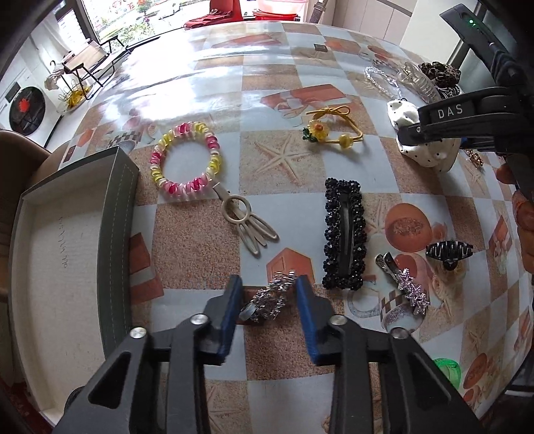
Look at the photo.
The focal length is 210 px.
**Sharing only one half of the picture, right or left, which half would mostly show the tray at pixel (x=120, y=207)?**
left

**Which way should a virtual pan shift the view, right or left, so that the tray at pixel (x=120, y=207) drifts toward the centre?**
left

